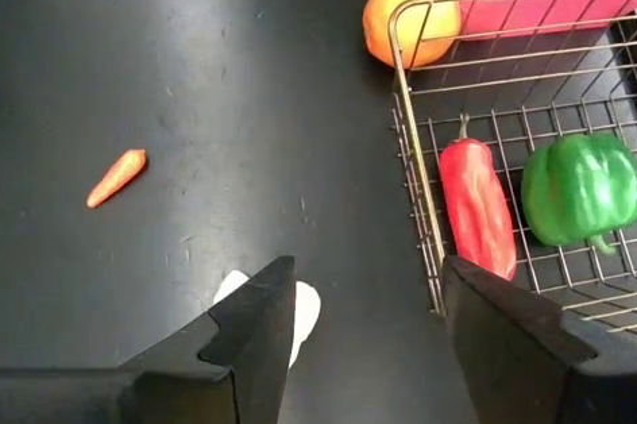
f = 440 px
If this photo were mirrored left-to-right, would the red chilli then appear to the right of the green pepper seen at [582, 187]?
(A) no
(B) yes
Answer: (B)
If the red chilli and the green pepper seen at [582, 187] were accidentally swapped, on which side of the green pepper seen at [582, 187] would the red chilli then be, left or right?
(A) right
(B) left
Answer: (A)
